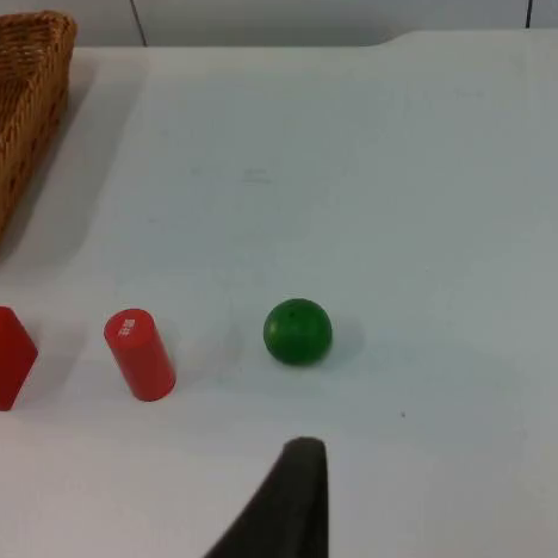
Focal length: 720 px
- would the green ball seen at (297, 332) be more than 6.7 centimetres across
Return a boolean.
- False
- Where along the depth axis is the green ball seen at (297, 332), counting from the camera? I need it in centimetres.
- I'd estimate 44.4 centimetres.
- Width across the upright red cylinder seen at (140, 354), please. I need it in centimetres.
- Probably around 2.8 centimetres.
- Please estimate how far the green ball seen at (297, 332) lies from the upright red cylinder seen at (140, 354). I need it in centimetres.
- My estimate is 9.3 centimetres.
